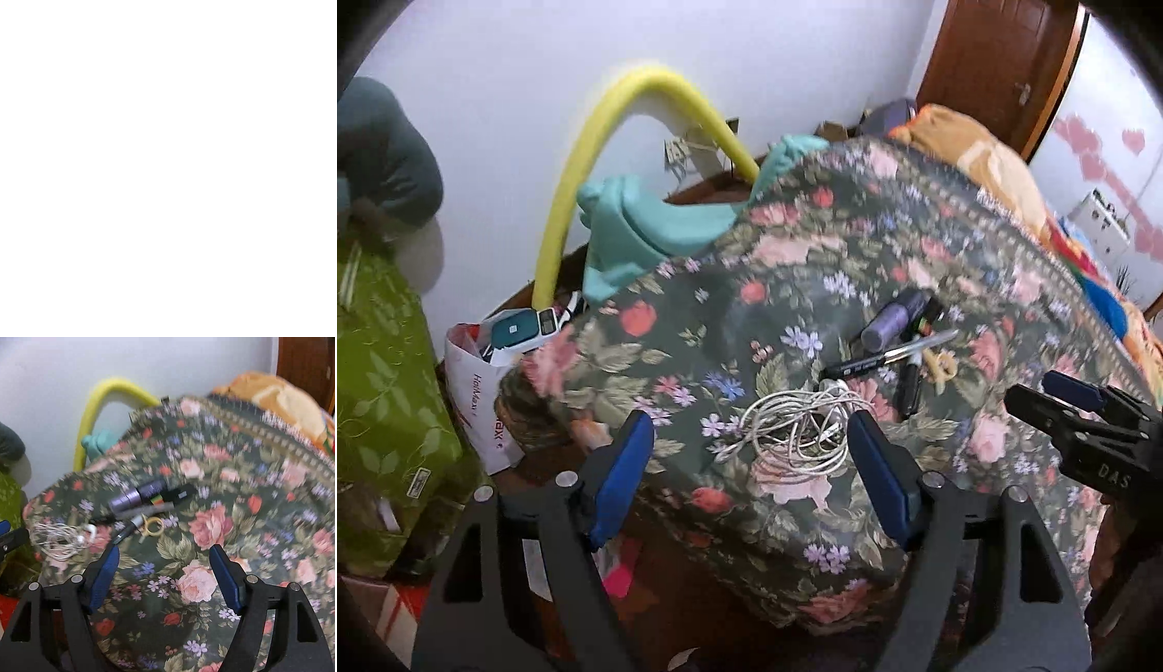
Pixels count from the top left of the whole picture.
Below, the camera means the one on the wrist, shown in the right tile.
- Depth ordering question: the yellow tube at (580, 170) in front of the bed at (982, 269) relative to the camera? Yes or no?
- No
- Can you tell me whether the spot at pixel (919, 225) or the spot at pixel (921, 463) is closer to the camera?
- The spot at pixel (921, 463)
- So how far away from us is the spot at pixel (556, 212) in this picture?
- About 626 mm
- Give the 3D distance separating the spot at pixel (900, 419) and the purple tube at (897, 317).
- About 80 mm
